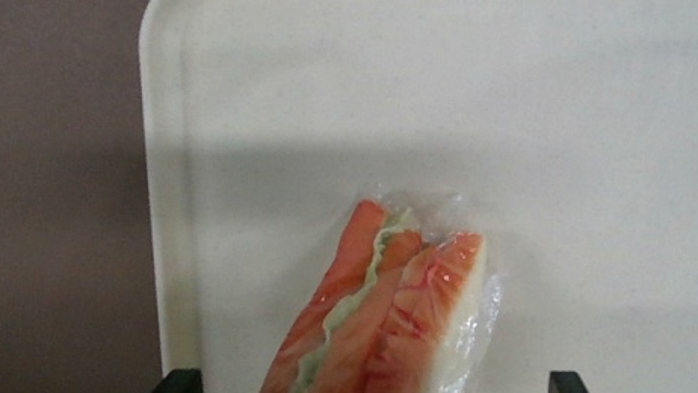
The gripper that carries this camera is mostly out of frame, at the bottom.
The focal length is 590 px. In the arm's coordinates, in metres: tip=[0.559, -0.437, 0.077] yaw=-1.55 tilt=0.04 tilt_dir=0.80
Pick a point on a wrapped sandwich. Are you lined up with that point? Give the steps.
Wrapped sandwich: at (366, 374)
Going straight down, the gripper lands at: (380, 380)
Offset right in the picture: about -0.004 m
Offset up in the picture: about 0.002 m
Picture right, in the arm's axes = (cos(yaw), sin(yaw)) = (cos(-1.55), sin(-1.55)) = (0.021, -1.000)
Picture up, in the arm's axes = (-sin(yaw), cos(yaw)) = (1.000, 0.021)
Move = offset right * picture right + offset up * picture up = -0.004 * (0.021, -1.000) + 0.002 * (1.000, 0.021) = (0.002, 0.004) m
Target = tip + move = (0.559, -0.437) + (0.002, 0.004) = (0.561, -0.433) m
Length of the move = sqrt(0.002^2 + 0.004^2) = 0.004 m
Lined up (within 0.02 m)? 0.004 < 0.02, so yes
